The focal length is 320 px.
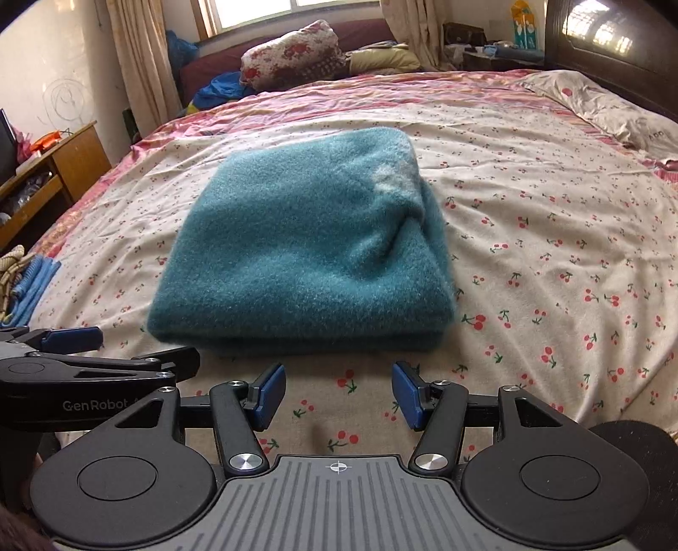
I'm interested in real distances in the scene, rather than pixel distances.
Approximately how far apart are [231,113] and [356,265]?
1.027 m

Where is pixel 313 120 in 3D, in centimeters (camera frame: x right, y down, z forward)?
(-5.7, -37.7, 61.9)

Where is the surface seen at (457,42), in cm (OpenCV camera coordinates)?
(77.9, -165.4, 149.6)

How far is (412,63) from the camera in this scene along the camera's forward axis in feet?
4.449

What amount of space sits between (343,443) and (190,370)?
0.098 m

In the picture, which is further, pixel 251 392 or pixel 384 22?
pixel 384 22

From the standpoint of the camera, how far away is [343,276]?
7.80 inches

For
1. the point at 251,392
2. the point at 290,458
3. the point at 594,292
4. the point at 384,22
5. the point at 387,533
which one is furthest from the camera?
the point at 384,22

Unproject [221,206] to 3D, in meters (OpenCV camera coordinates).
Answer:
(-0.095, -0.069, 0.235)

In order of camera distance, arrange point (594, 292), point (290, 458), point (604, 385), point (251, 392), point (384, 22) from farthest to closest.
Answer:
point (384, 22) > point (594, 292) > point (604, 385) > point (251, 392) > point (290, 458)

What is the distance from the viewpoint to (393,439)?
17.0 cm

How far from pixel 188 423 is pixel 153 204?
49.4 centimetres

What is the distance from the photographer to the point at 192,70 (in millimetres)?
1736

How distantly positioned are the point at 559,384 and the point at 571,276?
0.340 feet

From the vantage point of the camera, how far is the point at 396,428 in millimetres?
175

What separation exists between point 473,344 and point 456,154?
1.071 ft

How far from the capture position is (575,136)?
47.1 centimetres

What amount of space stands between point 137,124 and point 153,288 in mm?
2347

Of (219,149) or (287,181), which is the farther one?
(219,149)

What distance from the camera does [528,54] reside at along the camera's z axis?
1.002 m

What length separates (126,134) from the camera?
6.203ft

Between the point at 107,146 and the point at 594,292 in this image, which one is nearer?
the point at 594,292

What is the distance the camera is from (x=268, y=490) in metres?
0.049
